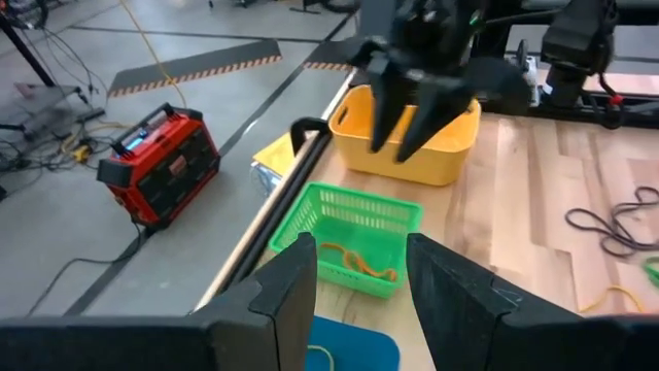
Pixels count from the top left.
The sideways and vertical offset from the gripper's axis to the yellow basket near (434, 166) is 5 inches to the right and 3 inches down.
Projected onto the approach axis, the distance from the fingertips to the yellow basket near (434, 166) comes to 13 inches.
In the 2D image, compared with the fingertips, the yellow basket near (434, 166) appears higher.
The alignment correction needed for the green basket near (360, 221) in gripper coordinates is 1 inch to the right and 5 inches down.
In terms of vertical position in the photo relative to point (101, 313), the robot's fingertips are further up.
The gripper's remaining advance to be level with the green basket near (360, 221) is 12 inches.
